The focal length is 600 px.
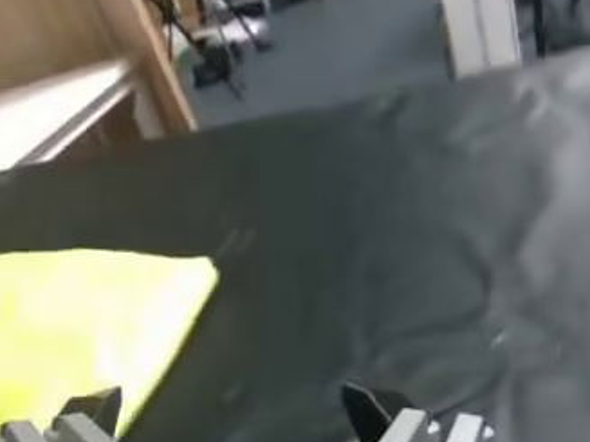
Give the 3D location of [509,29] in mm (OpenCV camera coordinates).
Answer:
(388, -350, 1186)

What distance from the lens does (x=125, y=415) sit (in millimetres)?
317

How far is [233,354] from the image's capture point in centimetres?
35.0

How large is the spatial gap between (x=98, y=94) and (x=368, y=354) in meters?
1.018

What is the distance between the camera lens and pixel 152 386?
0.338 metres

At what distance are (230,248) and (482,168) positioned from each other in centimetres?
19.0

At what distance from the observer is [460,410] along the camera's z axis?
0.275m

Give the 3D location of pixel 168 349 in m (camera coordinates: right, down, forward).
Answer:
(-0.078, 0.079, 0.357)

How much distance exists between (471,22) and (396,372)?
1.014 m

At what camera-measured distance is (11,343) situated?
0.369 metres

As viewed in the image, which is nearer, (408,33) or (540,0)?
(540,0)

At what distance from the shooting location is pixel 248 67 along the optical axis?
12.892 ft

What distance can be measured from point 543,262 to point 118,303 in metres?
0.256

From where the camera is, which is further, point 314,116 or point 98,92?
point 98,92

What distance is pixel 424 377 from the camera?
0.297 m

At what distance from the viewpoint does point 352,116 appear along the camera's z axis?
60.1 centimetres

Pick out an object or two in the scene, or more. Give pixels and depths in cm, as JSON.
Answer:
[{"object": "shirt", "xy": [24, 350], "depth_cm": 36.0}]

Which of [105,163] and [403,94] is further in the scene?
[105,163]
